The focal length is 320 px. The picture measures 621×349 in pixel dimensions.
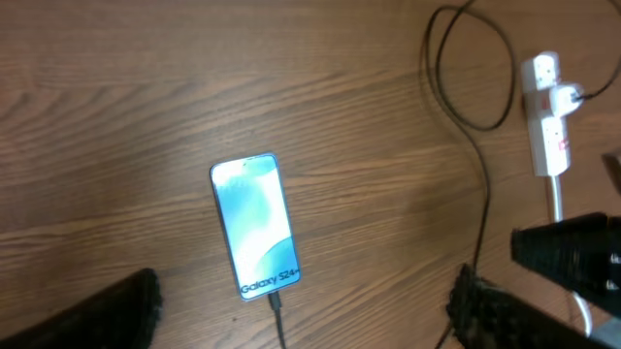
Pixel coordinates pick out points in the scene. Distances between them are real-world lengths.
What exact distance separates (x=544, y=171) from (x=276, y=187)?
0.486m

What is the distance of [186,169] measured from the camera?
1.113 feet

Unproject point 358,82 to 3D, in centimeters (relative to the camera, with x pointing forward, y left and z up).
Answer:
(42.0, -6.3, 12.3)

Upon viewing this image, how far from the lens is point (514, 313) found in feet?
0.230

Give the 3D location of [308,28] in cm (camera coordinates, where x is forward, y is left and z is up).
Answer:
(39.2, 0.4, 18.3)

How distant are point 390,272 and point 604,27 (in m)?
0.687

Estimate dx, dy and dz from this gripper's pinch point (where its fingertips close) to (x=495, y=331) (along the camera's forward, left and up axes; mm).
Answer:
(-18, -47, -5)

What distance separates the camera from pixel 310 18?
392 mm

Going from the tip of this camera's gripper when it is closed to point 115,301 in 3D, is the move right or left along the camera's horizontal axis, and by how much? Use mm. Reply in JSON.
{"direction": "left", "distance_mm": 45}

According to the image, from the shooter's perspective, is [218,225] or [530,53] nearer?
[218,225]

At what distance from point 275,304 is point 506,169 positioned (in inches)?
17.35

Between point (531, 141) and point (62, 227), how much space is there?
2.257ft

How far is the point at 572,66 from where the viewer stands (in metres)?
0.604

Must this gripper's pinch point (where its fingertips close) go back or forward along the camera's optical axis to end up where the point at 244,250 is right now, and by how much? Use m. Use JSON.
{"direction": "forward", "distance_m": 0.261}

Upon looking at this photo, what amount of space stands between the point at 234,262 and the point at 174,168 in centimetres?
12.2

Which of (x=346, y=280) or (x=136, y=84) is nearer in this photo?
(x=136, y=84)

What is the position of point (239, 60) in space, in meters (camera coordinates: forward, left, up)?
(0.359, 0.082, 0.131)

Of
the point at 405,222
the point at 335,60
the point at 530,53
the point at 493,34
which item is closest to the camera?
the point at 335,60

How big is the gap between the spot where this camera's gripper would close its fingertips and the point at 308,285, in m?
0.319

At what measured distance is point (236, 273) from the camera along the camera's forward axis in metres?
0.355

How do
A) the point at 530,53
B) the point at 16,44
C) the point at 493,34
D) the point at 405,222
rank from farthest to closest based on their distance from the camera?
the point at 530,53 → the point at 493,34 → the point at 405,222 → the point at 16,44

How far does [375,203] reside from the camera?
1.419 ft

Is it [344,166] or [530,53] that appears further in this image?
[530,53]

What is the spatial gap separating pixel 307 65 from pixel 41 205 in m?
0.313

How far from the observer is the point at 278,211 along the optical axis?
37.1cm

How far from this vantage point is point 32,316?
290 millimetres

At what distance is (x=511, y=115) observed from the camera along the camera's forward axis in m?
0.539
